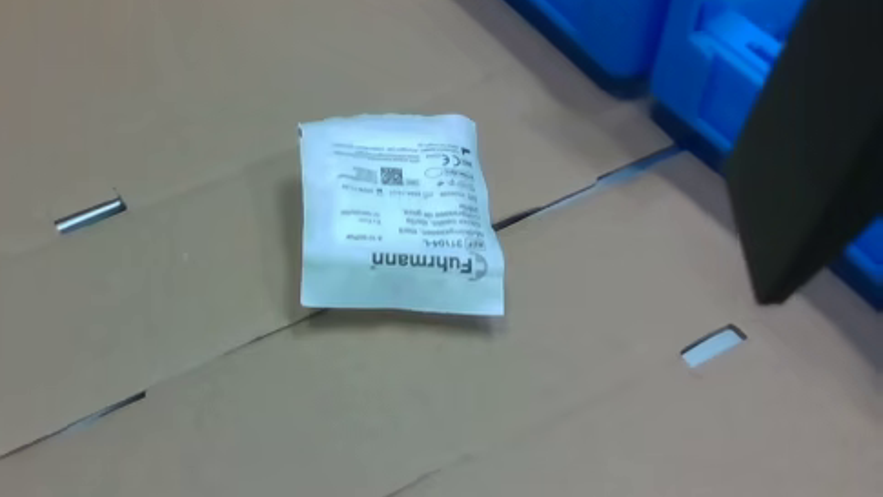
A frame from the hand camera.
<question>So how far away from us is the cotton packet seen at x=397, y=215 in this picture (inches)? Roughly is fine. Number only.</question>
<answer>16</answer>
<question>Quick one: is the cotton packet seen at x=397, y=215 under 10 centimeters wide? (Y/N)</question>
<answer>Y</answer>
